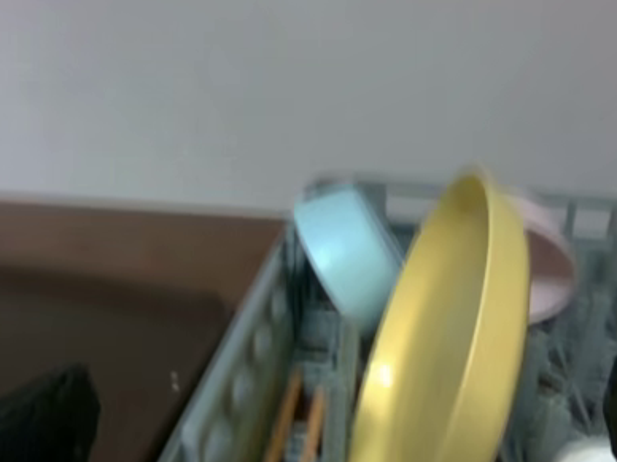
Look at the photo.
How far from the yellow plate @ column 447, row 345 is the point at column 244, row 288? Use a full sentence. The estimated distance from the yellow plate @ column 447, row 345 to the point at column 244, row 288 is 26.4 cm.
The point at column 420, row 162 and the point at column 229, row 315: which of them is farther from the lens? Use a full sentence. In this photo, of the point at column 420, row 162 and the point at column 229, row 315, the more distant one is the point at column 420, row 162.
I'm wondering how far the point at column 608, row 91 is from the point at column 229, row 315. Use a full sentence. The vector from the point at column 229, row 315 to the point at column 608, row 91 has a length of 46.6 cm.
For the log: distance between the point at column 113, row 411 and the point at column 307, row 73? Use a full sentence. The direct distance between the point at column 113, row 411 and the point at column 307, row 73 works out to 39.2 cm.
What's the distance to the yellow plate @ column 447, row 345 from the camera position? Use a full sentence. Measured from the camera, the yellow plate @ column 447, row 345 is 28.9 cm away.
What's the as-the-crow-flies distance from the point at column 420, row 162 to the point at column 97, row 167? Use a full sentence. The distance of the point at column 420, row 162 from the point at column 97, row 167 is about 40.0 cm.
